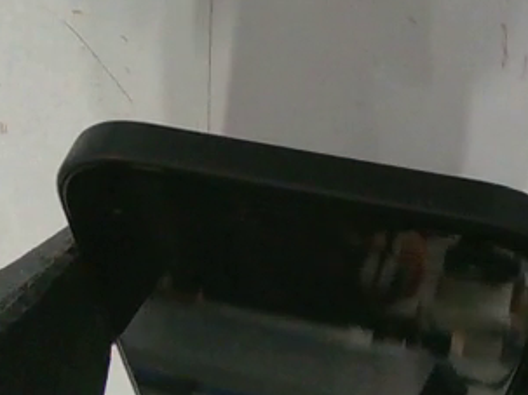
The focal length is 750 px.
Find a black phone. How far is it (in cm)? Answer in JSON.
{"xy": [335, 286], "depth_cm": 11.3}
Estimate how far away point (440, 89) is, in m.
0.171
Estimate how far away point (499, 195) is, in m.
0.104
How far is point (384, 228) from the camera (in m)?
0.103
